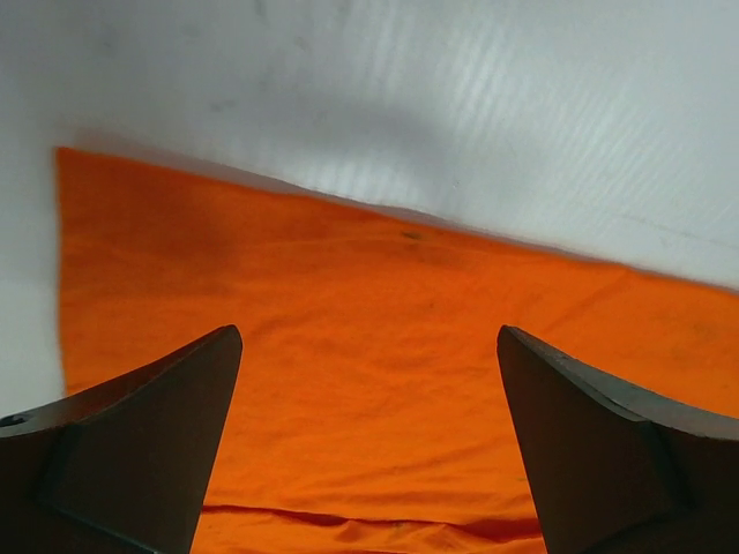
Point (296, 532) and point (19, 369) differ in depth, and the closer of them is point (19, 369).
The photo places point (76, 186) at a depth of 13 centimeters.
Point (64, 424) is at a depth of 7 centimeters.
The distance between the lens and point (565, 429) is 10 centimeters.
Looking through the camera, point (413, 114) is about 13 centimeters away.
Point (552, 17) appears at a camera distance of 12 centimeters.
